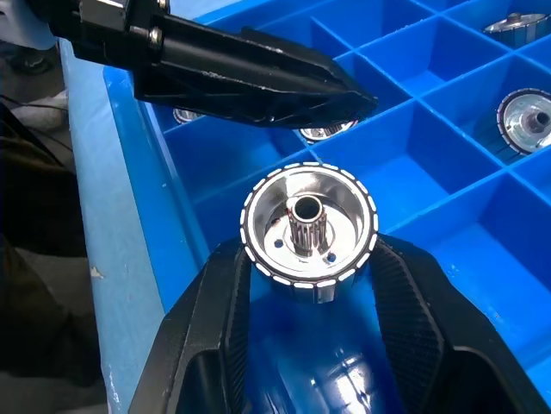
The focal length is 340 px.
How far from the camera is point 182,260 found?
4.28 inches

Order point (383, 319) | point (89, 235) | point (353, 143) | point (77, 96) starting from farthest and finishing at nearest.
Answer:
point (77, 96) → point (89, 235) → point (353, 143) → point (383, 319)

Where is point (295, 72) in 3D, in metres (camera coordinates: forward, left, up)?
(0.114, -0.009, 0.045)

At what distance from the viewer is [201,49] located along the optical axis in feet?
0.35

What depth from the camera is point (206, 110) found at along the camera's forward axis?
117mm

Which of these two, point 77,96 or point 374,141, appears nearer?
point 374,141

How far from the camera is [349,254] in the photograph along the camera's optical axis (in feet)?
0.29

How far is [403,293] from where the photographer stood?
0.244ft

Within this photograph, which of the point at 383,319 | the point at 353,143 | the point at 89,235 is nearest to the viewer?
the point at 383,319

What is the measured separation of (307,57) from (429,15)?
0.373 feet

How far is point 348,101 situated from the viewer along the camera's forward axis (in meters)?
0.12

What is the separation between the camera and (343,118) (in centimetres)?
13.0

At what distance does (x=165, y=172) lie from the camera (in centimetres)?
13.5

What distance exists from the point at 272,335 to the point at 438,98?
0.408 feet

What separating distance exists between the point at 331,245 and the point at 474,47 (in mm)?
141

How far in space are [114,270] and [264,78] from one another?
0.413ft

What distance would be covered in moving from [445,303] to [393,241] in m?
0.03

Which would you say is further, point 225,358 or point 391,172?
point 391,172

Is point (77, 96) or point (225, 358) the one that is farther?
point (77, 96)

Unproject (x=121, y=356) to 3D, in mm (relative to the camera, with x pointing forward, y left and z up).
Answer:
(147, 64, -65)

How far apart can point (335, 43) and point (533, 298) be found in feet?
0.49

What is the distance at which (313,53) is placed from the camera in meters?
0.12

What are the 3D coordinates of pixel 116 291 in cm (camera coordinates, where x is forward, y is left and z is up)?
(16.7, 7.5, -4.2)
